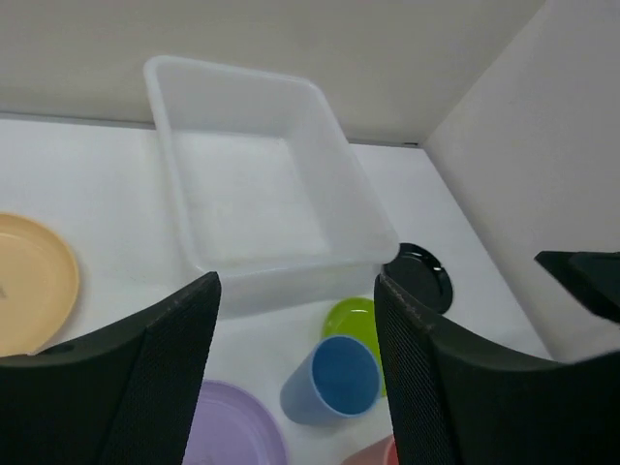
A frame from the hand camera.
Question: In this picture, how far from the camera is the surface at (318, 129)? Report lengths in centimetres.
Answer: 69.5 centimetres

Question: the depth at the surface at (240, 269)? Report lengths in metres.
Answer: 0.421 metres

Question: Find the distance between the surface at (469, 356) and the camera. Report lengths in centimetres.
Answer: 7.1 centimetres

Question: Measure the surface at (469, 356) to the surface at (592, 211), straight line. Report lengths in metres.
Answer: 0.808 metres

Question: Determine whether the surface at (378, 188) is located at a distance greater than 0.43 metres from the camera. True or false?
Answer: true

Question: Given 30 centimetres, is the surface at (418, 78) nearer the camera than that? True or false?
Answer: false

